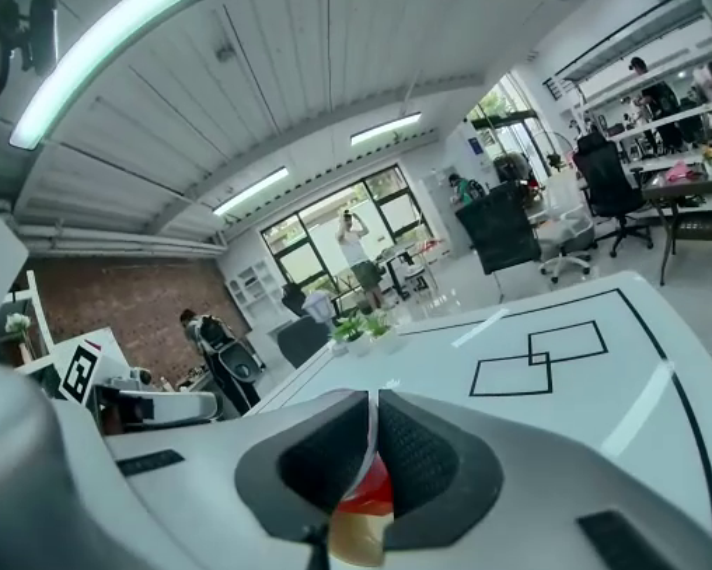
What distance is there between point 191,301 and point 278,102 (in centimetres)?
301.6

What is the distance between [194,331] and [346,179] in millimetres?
3652

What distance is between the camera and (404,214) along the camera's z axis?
4122 mm

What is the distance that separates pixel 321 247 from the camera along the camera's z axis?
4.119 m

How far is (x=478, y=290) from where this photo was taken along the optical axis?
2.259 m

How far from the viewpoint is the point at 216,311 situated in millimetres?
3404

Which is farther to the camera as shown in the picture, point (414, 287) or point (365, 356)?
point (414, 287)

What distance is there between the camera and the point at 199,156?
6.234 ft

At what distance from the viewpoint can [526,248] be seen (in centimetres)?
126.5

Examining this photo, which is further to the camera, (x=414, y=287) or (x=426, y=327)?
(x=414, y=287)

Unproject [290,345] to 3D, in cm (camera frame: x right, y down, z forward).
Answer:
(-46.6, 42.6, 145.2)

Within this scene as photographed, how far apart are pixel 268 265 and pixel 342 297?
5.202 ft

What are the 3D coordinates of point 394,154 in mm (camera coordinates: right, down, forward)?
(762, -2702, 3943)

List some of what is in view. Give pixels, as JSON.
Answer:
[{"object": "bowl", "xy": [369, 492]}]

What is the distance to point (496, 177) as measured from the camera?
404.7 cm

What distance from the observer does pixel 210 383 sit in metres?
1.948

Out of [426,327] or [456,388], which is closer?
[456,388]

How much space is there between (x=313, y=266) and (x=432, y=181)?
295.9 centimetres
